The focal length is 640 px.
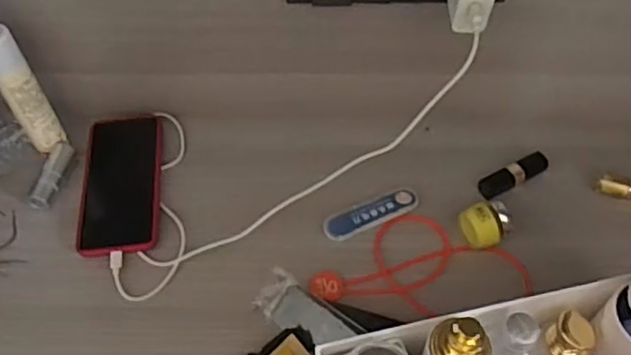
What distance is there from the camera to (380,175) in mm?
650

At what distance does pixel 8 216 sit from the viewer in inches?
25.08

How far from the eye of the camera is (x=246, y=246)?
0.605 meters

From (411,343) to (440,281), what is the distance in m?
0.142

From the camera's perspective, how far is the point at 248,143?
0.695m

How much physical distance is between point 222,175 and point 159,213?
7.8cm

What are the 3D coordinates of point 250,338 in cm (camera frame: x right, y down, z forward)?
(-5.8, 14.4, 56.9)

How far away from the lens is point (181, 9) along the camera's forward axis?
2.059 ft

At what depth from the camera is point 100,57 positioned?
2.139 ft

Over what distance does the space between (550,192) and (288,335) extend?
1.002 ft

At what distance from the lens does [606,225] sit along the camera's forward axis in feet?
2.064

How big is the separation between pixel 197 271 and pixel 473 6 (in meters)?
0.339

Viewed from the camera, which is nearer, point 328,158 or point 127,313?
point 127,313

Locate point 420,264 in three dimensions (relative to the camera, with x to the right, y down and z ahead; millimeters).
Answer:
(100, 83, 603)

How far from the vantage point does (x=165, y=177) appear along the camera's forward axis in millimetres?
654

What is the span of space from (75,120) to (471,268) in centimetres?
43.6

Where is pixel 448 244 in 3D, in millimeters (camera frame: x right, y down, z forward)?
(129, 65, 616)

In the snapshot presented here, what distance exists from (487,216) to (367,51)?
211 mm

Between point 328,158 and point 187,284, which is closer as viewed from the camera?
point 187,284

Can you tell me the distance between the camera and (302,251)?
1.990 feet

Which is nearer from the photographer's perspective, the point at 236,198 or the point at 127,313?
the point at 127,313
